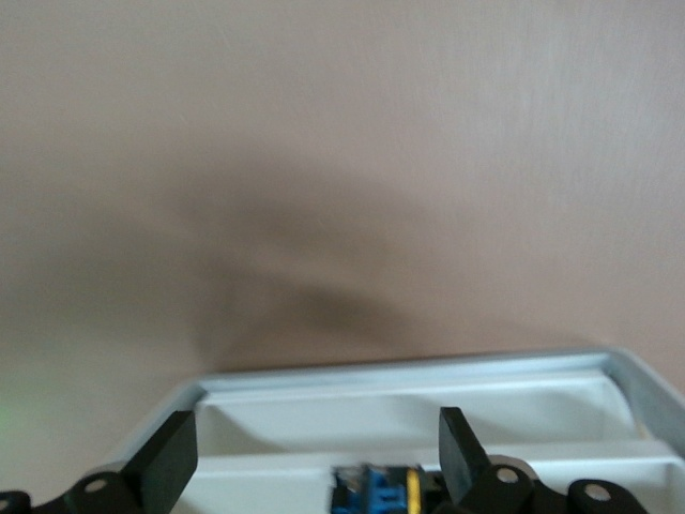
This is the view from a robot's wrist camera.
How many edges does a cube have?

A cube has twelve edges.

Camera-to-point at (61, 225) range? Report lengths in metres. A rough figure will do. Answer in JSON.

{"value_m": 0.29}

Checking: how far is the white drawer tray at pixel (407, 375) from the point at (375, 358)? Report lengths in metres. A rough figure will do. Answer in JSON.

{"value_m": 0.03}

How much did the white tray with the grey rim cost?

The photo can't show what the tray cost, so I can't tell.

what depth is the point at (174, 499) at
Report lengths in metres. A rough figure will do. Answer in JSON.

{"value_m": 0.13}

From the camera, how far is the white drawer tray at pixel (407, 375)? Report lengths in metres. A rough figure will do. Answer in JSON.

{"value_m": 0.26}

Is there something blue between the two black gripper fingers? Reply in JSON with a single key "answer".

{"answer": "yes"}

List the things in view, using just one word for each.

tray, gripper, shadow, surface

